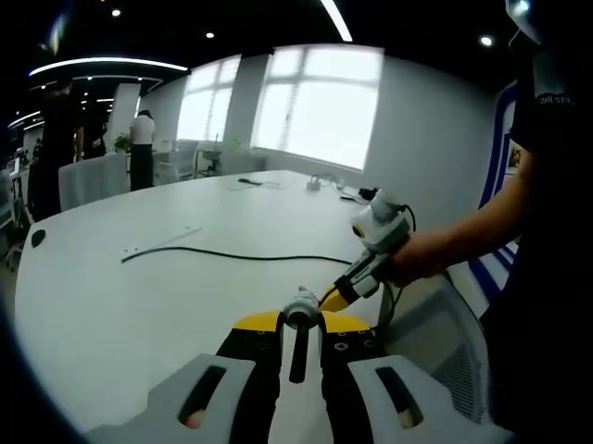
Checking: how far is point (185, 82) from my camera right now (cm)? 339.4 centimetres
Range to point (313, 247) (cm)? 63.0 centimetres
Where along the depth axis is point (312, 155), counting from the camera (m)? 2.577 metres
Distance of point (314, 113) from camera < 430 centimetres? yes
